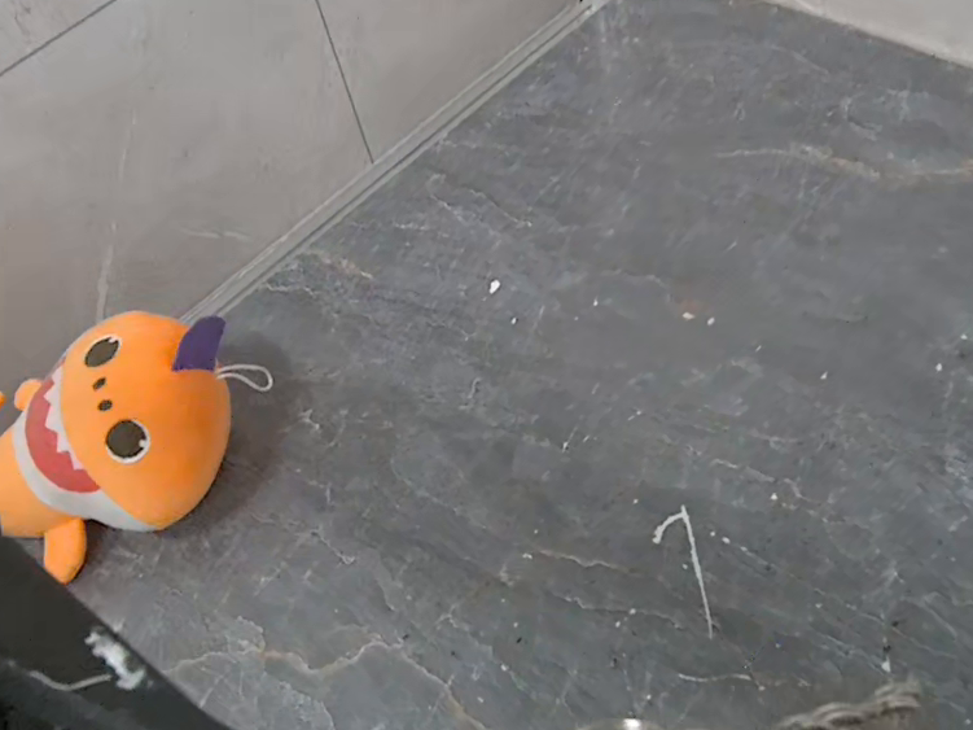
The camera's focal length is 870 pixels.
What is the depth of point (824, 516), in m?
0.443
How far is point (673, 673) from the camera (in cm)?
41.8
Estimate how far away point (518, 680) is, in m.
0.435
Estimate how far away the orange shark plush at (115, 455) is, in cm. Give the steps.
Real size ≈ 10.5 cm
Edges: (61, 359), (157, 528)
Size in pixels = sqrt((157 - 61)^2 + (528 - 359)^2) = 194 px
Distance = focal length * real size / size in pixels = 870 * 10.5 / 194 = 47.1 cm
